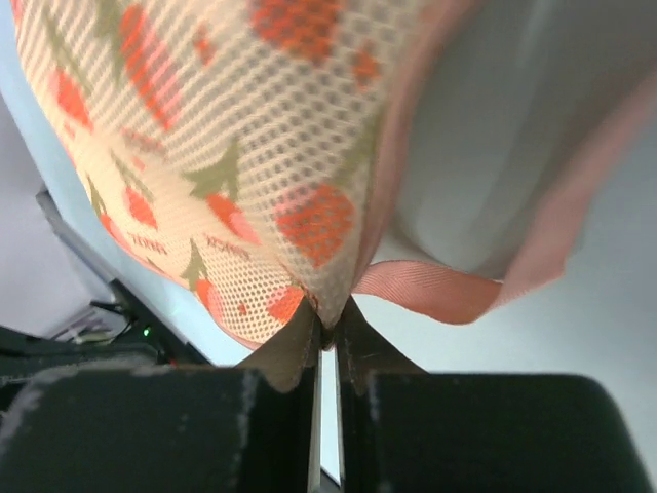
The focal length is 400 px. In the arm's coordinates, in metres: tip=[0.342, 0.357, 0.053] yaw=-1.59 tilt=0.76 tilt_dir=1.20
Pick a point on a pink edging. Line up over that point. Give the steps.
Pink edging: pixel (431, 293)
Where the gripper would land: (378, 257)
Offset right in the picture ≈ 0.026 m
Offset up in the picture ≈ -0.004 m
Picture right, in the arm's axes = (cos(yaw), sin(yaw)) = (cos(-1.59), sin(-1.59)) = (-0.019, -1.000)
Picture up, in the arm's axes = (-sin(yaw), cos(yaw)) = (1.000, -0.019)
Move = offset right * picture right + offset up * picture up = 0.026 * (-0.019, -1.000) + (-0.004) * (1.000, -0.019) = (-0.004, -0.026) m
Target = tip + move = (0.342, 0.357) + (-0.004, -0.026) = (0.338, 0.331) m
Distance to move = sqrt((-0.004)^2 + (-0.026)^2) = 0.026 m
Lined up to begin with (within 0.02 m)? 0.026 >= 0.02, so no
